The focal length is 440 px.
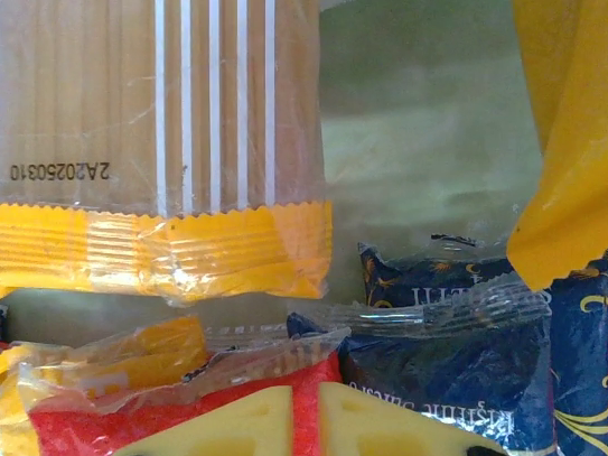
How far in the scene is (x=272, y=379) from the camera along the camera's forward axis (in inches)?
4.63

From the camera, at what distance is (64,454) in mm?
108

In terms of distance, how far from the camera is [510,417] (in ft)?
0.334

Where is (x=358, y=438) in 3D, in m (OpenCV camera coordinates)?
(0.009, 0.033, 0.067)

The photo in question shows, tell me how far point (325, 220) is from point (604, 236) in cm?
5.1

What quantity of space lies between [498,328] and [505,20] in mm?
113

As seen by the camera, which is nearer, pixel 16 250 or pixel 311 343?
pixel 16 250

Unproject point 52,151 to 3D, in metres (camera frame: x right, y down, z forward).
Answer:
(-0.057, -0.017, 0.097)

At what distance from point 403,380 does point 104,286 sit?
79mm

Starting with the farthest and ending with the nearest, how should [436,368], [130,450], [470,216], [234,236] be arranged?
[470,216] → [436,368] → [234,236] → [130,450]

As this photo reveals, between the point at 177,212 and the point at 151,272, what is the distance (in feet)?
0.047

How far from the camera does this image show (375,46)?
0.168m

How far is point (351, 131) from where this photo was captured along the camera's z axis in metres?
0.171

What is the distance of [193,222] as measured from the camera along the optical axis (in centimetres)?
8.9

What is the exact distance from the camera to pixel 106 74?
0.315ft

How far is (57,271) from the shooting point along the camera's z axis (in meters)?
0.096

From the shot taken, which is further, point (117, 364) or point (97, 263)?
point (117, 364)

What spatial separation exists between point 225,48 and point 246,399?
0.226 ft

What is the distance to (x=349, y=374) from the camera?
125 millimetres

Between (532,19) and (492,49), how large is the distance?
0.267ft

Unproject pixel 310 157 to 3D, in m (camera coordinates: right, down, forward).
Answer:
(0.001, -0.015, 0.093)

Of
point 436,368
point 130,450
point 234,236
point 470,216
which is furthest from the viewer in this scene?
point 470,216

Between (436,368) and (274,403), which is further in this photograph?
(436,368)
